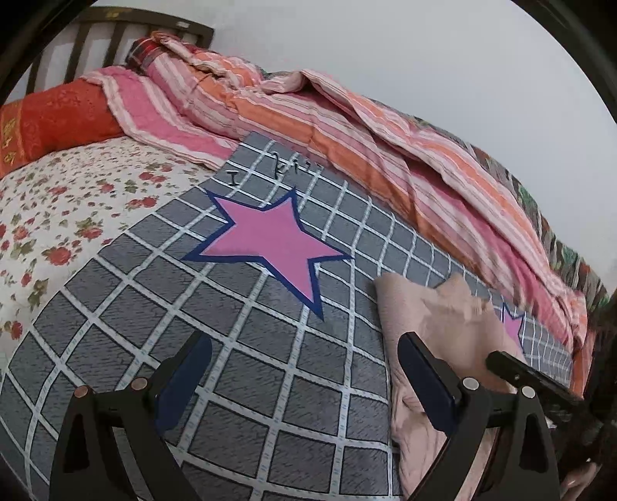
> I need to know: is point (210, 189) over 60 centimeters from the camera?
no
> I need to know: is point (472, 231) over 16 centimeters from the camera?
yes
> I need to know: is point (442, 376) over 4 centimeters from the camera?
yes
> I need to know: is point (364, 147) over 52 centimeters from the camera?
no
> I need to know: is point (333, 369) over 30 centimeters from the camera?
no
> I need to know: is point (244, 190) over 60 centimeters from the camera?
no
